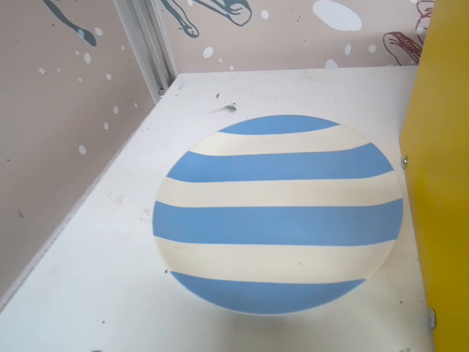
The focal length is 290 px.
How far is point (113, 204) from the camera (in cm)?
28.0
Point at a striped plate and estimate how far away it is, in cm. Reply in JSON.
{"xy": [278, 211], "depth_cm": 23.8}
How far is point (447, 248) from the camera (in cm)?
15.2
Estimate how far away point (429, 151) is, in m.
0.19
